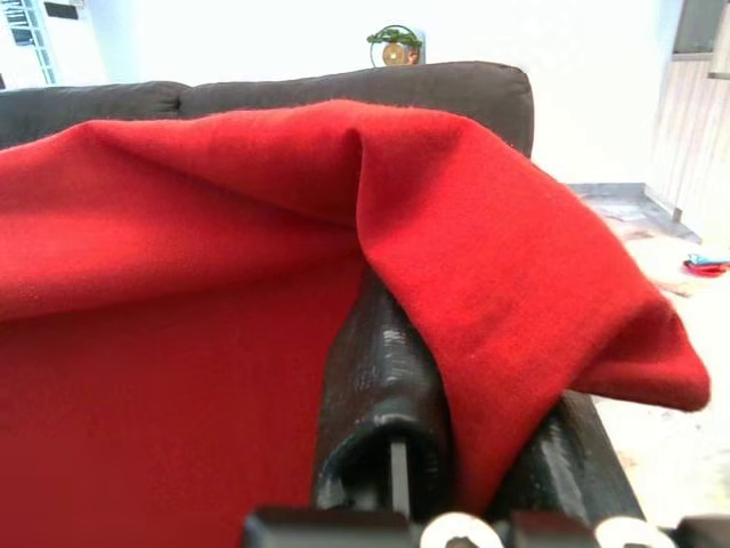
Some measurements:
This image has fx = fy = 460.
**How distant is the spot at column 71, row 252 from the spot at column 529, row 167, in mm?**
about 87 millimetres

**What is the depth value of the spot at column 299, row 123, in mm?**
about 71 millimetres

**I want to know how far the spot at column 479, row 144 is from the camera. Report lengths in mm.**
about 65 millimetres

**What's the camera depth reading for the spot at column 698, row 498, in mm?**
about 1011 millimetres

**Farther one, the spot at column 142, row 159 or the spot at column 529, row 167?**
the spot at column 142, row 159

